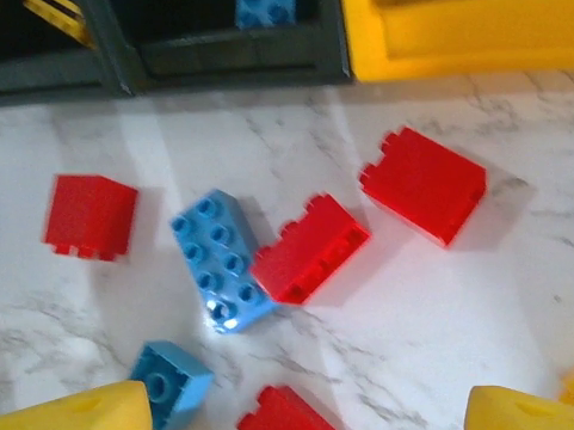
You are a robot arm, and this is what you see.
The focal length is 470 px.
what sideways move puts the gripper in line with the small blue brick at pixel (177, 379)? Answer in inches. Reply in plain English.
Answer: Lining my fingers up with the small blue brick at pixel (177, 379) takes a sideways move of 2.4 inches to the left.
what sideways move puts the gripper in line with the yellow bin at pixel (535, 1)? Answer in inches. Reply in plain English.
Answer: Lining my fingers up with the yellow bin at pixel (535, 1) takes a sideways move of 3.2 inches to the right.
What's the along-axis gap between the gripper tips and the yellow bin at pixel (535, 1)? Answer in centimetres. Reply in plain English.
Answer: The along-axis distance from the fingertips to the yellow bin at pixel (535, 1) works out to 11.7 centimetres.
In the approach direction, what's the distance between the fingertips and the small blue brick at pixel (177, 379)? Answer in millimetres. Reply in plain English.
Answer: The remaining forward travel before the fingers are even with the small blue brick at pixel (177, 379) is 99 millimetres.
